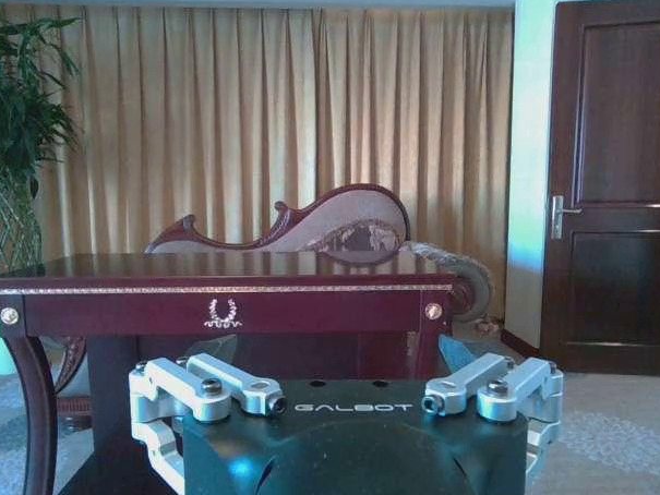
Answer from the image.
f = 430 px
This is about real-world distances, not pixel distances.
Quick check: how far is the point at [555, 302] from the point at [51, 228]?
3.42 metres.
What's the distance from my viewpoint to the point at [555, 302]?
2.43 metres.
Looking at this photo, what's the depth of the point at [80, 331]?
1.05 metres.
How far is the point at [51, 228] from where the picture was taken?
3.08 metres.
